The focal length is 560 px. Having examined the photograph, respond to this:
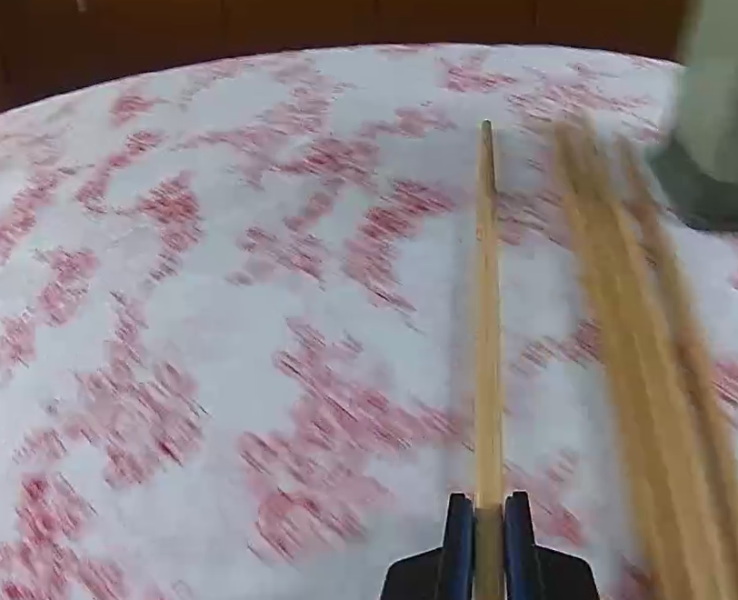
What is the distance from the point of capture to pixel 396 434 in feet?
0.463

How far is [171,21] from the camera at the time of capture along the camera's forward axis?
4.142 ft

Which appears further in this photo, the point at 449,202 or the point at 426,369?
the point at 449,202

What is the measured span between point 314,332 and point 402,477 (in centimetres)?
5.4

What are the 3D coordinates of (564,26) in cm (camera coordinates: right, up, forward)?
(43.6, 68.1, 119.5)

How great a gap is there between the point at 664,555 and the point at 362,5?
135.5 centimetres

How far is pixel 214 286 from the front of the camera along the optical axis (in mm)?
186

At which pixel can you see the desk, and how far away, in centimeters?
[126, 345], 17.3 centimeters

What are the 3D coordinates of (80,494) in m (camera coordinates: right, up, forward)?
(-0.085, -0.050, 0.138)

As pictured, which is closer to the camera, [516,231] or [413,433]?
[413,433]

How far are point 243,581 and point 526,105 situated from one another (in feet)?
0.753

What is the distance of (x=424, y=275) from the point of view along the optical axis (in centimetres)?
17.9

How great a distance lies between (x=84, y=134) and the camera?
28.9cm

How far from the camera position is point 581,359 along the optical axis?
0.150 metres

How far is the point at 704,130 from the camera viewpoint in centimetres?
17.1

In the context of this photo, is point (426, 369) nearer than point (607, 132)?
Yes

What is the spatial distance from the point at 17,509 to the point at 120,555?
43mm

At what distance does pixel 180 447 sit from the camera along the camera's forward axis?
0.145 metres
